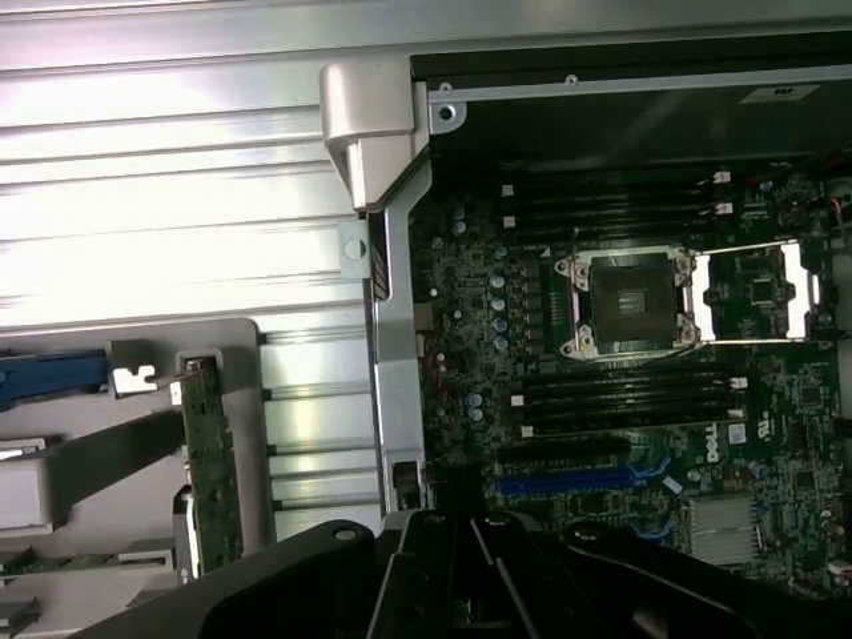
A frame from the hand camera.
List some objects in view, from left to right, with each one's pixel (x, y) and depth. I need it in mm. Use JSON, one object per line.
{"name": "blue plastic part", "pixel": [29, 376], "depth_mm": 264}
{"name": "open computer chassis", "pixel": [603, 288], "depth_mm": 353}
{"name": "blue plastic part", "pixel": [627, 475], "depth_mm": 350}
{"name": "green motherboard", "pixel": [658, 360], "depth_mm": 355}
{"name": "silver heatsink", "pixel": [723, 530], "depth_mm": 352}

